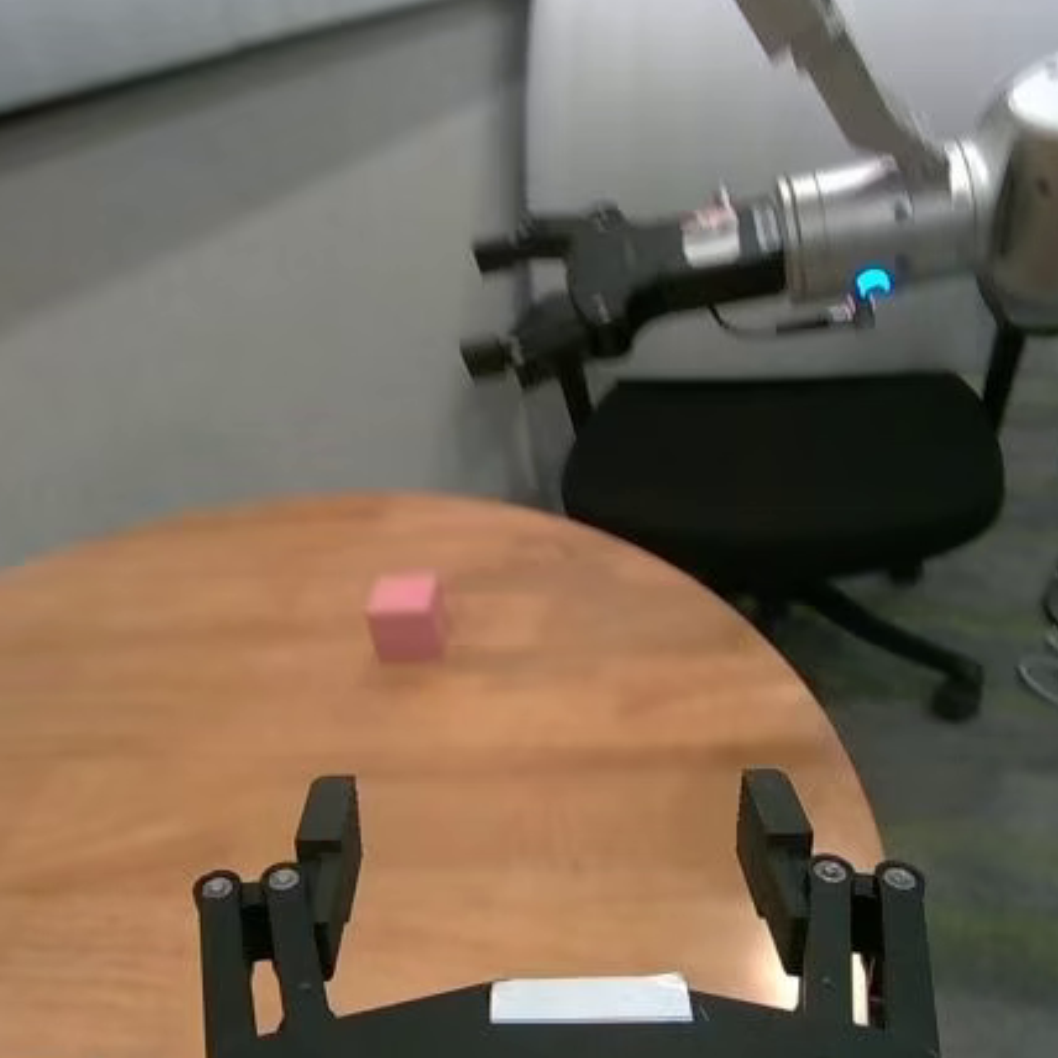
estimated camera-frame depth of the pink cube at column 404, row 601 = 45.3cm
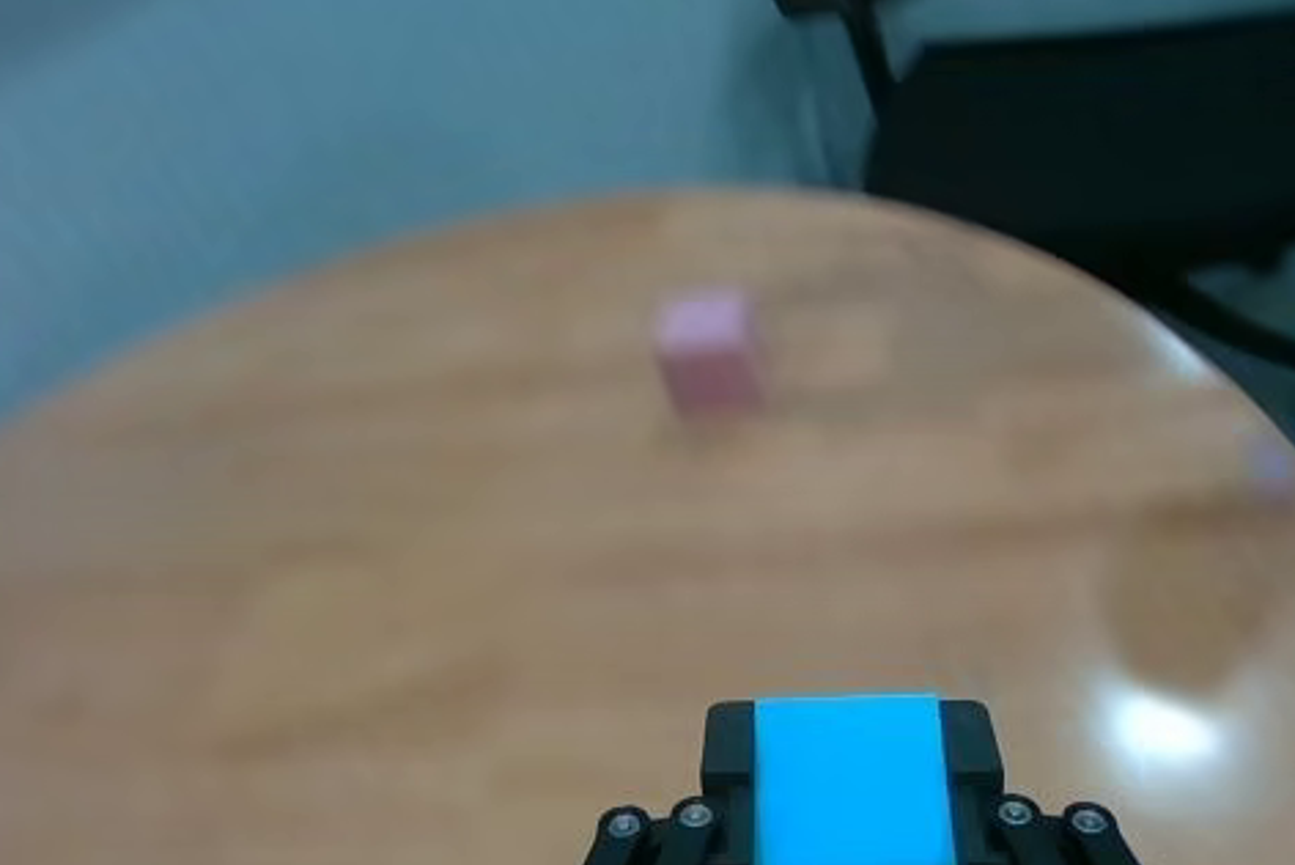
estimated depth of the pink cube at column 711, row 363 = 37.0cm
